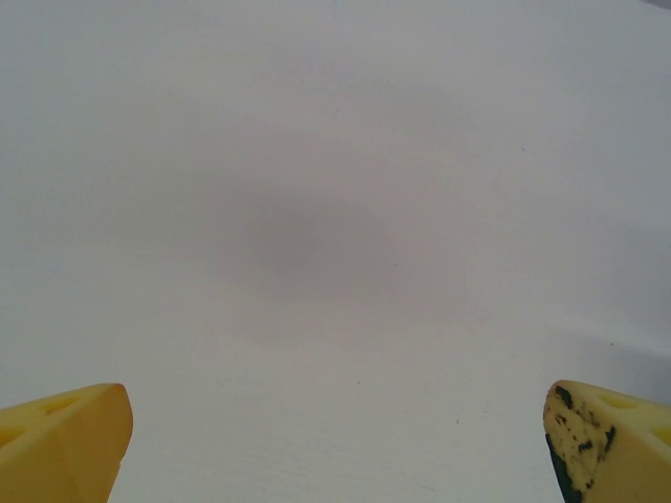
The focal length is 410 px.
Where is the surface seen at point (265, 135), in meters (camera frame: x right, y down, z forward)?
(-0.045, -0.079, 0.281)

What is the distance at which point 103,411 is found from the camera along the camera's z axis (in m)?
0.087

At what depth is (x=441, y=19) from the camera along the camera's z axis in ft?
1.128

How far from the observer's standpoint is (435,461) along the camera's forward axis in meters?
0.230

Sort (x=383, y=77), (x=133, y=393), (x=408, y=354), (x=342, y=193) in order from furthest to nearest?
(x=383, y=77) → (x=342, y=193) → (x=408, y=354) → (x=133, y=393)

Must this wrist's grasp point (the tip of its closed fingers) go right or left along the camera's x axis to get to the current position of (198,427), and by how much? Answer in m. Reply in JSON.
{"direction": "left", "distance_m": 0.073}

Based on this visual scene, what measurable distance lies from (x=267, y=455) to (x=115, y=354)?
0.324 feet

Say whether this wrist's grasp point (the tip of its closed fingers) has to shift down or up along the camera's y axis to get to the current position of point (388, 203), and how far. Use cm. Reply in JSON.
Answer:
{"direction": "up", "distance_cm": 6.7}

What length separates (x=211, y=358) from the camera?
0.229 m

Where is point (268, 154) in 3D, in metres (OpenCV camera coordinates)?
(-0.042, -0.065, 0.277)

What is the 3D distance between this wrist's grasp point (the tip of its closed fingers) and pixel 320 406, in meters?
0.147

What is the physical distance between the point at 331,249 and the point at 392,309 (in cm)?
5.3

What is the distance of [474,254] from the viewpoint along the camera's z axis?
277 mm

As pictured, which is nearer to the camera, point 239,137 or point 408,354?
point 408,354

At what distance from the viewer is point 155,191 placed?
256 mm

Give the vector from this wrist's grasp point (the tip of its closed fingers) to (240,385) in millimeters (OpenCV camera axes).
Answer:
(-53, 40, 135)

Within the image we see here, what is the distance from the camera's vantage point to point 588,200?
30.7cm

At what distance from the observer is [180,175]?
0.860 feet

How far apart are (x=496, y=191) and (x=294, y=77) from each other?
16.9cm

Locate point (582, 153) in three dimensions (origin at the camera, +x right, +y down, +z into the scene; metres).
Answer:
(0.197, -0.077, 0.320)

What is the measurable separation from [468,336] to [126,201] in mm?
228

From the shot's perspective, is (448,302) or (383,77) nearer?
(448,302)

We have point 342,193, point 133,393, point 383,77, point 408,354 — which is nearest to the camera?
point 133,393

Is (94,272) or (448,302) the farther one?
(448,302)

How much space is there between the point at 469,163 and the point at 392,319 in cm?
13.2

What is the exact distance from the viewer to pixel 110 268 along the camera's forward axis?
0.776 feet

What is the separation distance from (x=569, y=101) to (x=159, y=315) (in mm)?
351
